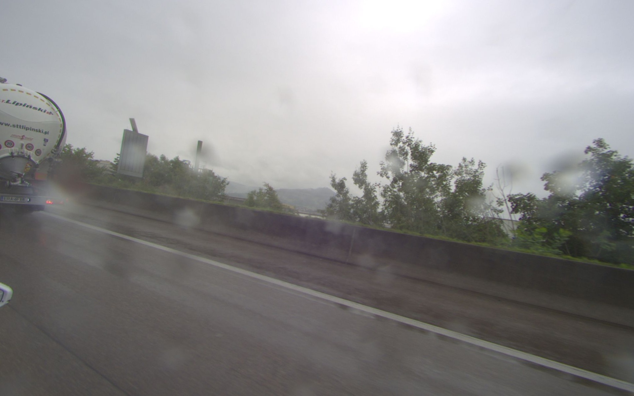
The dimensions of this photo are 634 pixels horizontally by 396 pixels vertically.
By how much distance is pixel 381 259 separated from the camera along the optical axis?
30.9 feet

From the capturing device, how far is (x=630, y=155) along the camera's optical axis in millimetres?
13882

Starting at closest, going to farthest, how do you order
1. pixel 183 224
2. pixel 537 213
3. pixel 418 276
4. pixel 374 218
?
1. pixel 418 276
2. pixel 183 224
3. pixel 537 213
4. pixel 374 218

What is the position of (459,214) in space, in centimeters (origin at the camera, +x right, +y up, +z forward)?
(753, -36, 1735)

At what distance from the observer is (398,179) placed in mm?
16242

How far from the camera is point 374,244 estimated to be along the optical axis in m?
9.58

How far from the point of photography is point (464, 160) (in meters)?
16.6

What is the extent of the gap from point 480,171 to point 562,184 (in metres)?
3.34

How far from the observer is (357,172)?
682 inches

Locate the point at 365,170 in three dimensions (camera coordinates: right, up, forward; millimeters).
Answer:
(2527, 1894, 17484)

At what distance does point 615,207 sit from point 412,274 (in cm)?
1265

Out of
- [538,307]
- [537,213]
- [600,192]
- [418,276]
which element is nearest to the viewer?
[538,307]

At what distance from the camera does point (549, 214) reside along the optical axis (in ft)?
51.7

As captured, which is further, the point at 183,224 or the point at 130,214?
the point at 130,214

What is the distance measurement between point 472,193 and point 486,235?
2.18 metres

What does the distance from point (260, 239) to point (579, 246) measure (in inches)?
613

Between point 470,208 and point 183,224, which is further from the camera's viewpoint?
point 470,208

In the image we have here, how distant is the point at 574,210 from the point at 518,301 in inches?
434

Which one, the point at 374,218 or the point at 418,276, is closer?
the point at 418,276

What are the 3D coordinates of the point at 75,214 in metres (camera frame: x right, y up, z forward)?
(-7.24, -0.21, 9.71)

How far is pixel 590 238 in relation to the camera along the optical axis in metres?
16.2

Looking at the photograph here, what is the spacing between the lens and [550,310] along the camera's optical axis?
7102 millimetres

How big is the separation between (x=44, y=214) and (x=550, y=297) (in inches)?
513
